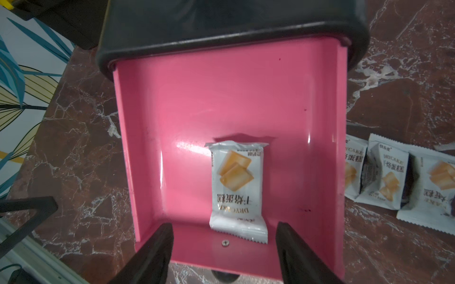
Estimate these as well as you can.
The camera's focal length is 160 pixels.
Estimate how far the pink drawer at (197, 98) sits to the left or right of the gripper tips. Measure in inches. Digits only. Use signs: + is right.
-1.0

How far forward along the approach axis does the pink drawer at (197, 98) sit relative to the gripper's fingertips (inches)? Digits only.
3.6

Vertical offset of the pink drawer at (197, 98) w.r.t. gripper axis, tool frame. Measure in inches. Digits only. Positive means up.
2.1

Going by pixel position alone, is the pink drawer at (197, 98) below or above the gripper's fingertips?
above

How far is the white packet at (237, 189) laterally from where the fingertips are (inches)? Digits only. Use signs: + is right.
0.4

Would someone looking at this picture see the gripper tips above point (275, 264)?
yes

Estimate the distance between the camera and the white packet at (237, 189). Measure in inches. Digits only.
5.4

